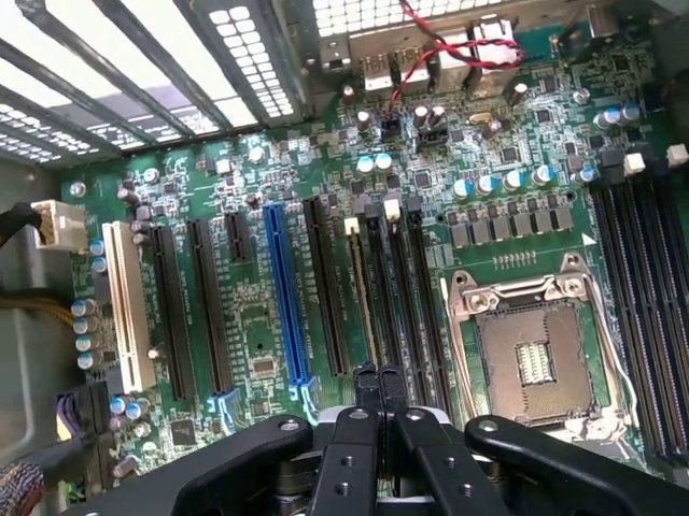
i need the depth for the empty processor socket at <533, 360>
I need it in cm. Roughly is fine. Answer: I'd say 21 cm.
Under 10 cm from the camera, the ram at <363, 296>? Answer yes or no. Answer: No.
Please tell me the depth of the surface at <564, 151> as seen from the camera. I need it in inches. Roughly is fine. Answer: 8 in or so.
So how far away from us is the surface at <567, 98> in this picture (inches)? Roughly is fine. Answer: Somewhere near 8 in.
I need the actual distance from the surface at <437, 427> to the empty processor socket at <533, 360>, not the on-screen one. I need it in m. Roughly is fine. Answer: The distance is about 0.12 m.
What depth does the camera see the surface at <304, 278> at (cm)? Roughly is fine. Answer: I'd say 22 cm.
